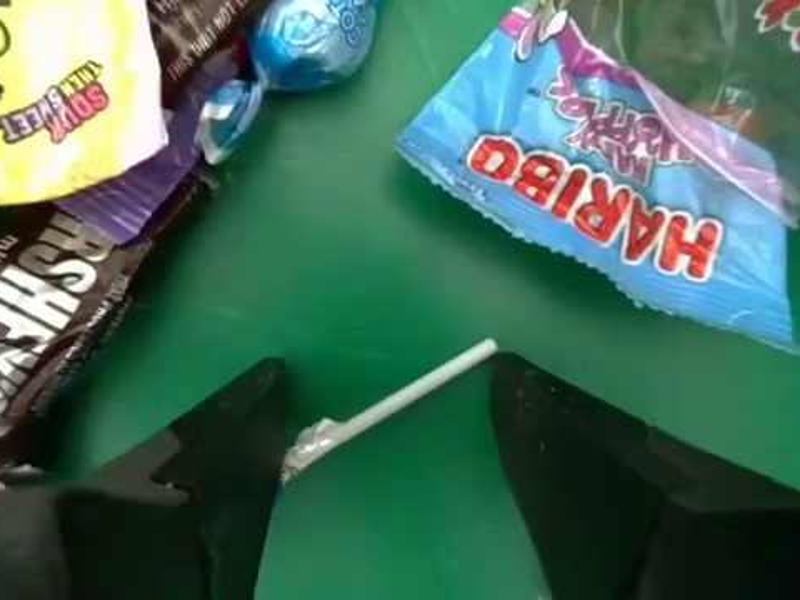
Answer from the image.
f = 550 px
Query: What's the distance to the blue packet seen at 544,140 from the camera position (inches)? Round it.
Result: 4 inches
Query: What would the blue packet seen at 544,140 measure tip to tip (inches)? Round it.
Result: 3 inches
